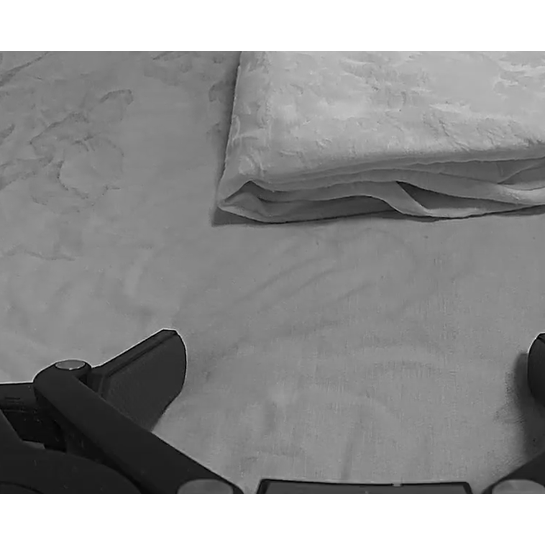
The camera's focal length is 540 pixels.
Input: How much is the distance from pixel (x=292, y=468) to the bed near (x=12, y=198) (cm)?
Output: 17.1
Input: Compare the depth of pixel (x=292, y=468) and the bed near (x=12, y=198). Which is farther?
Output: bed near (x=12, y=198)
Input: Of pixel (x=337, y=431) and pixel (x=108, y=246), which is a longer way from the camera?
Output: pixel (x=108, y=246)
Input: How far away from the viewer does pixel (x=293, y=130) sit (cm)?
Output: 17.4
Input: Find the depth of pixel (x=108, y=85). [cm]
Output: 28.7
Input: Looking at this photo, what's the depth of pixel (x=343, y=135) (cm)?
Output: 16.9
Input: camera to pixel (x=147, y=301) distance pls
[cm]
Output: 17.2
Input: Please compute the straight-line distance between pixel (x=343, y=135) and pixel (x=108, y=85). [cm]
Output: 17.8
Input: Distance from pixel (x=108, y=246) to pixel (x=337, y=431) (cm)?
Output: 10.8
